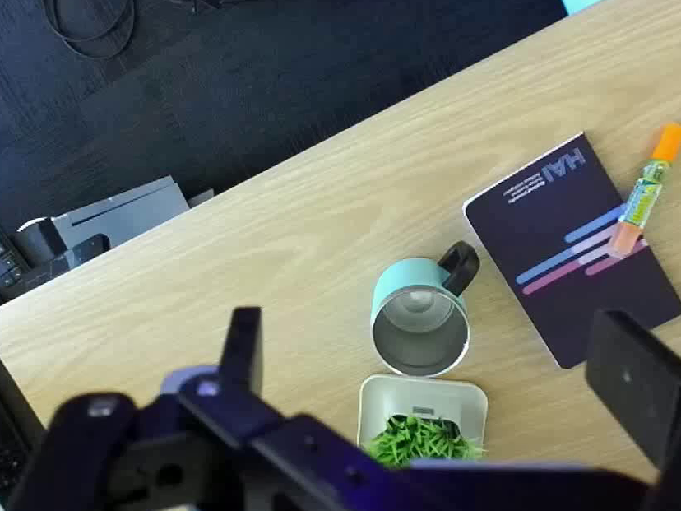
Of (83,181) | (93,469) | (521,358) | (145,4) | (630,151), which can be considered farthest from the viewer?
(83,181)

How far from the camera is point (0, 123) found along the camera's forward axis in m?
1.440

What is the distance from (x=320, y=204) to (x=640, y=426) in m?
0.527

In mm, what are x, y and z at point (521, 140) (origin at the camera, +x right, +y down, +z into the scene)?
(180, -115, 607)

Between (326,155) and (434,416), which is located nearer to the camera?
(326,155)

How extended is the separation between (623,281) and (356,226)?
27.7cm

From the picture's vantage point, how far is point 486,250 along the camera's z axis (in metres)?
0.642

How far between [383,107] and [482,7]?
0.930ft

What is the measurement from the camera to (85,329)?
0.726m

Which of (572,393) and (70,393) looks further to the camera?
(70,393)

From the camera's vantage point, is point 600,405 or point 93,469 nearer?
point 93,469

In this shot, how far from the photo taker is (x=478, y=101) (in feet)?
1.968

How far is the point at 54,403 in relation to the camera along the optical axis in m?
0.762

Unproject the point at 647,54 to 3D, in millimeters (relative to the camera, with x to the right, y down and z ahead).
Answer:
(284, -186, 571)

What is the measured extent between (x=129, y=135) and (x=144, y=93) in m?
0.106

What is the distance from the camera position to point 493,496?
91mm

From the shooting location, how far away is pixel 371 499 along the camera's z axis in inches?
3.15

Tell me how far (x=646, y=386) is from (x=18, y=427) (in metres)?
1.060

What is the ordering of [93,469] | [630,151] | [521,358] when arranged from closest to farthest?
[93,469] → [630,151] → [521,358]

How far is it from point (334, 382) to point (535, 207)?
0.982 feet

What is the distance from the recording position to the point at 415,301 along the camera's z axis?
25.36 inches

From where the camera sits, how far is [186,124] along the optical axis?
54.85 inches

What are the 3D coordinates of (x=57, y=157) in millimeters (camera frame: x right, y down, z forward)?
(-690, -239, 1447)
